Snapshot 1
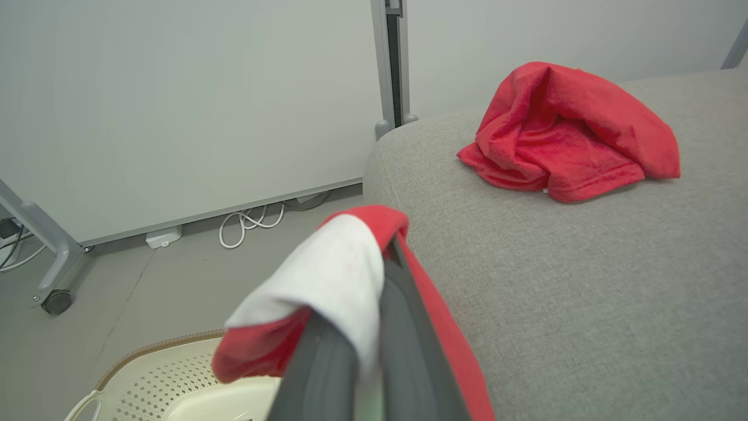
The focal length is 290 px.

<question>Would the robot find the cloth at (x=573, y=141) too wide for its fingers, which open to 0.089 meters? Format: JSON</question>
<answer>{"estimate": true}</answer>
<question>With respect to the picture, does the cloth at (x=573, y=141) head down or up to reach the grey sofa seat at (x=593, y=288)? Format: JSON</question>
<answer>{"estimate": "down"}</answer>
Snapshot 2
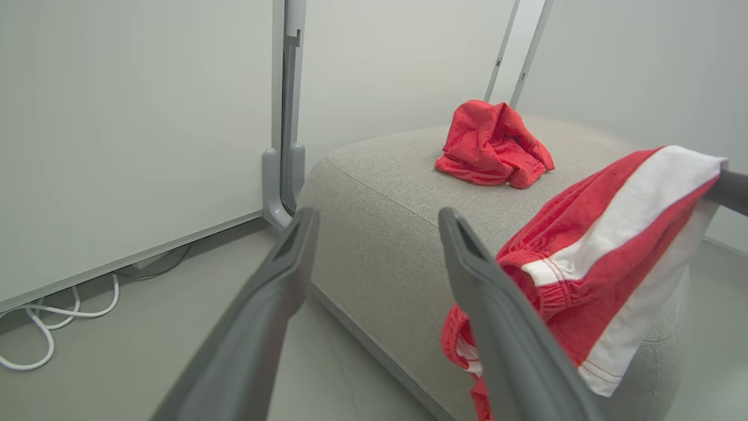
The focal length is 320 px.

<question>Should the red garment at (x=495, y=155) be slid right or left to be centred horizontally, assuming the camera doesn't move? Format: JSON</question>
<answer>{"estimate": "left"}</answer>
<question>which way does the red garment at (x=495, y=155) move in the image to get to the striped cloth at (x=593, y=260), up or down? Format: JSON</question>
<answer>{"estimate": "down"}</answer>
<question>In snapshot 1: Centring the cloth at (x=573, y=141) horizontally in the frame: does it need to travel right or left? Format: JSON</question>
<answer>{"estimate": "left"}</answer>
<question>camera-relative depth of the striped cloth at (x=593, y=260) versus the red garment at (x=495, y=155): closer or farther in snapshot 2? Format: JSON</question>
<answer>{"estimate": "closer"}</answer>
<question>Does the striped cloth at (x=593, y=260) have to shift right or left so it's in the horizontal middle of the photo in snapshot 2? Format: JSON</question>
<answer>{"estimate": "left"}</answer>
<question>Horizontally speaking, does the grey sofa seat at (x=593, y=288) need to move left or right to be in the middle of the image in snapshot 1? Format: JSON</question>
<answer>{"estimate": "left"}</answer>
